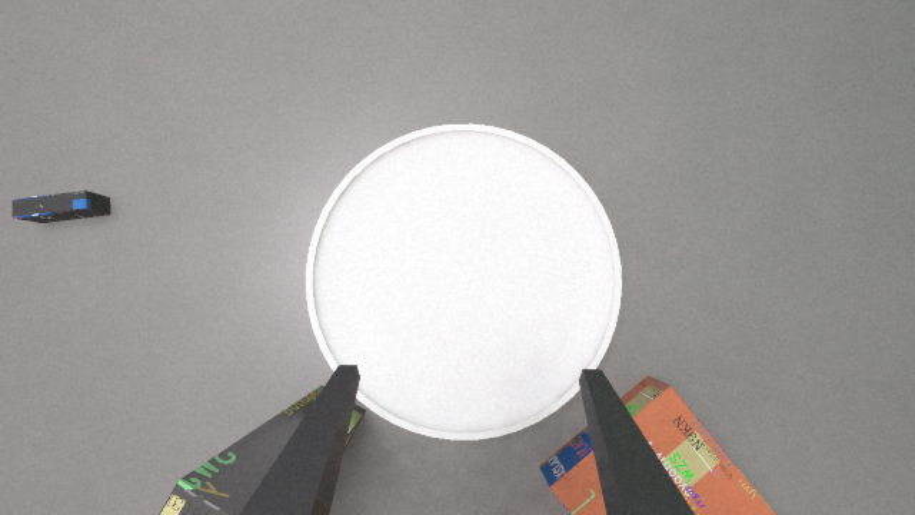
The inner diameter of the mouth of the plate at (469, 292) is 22.3 cm.
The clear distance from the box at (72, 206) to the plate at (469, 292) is 16.6 cm.
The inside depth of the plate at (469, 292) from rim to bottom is 1.4 cm.
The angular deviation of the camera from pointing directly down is 5°.
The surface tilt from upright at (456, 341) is 90°.
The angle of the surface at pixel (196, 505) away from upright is 89°.
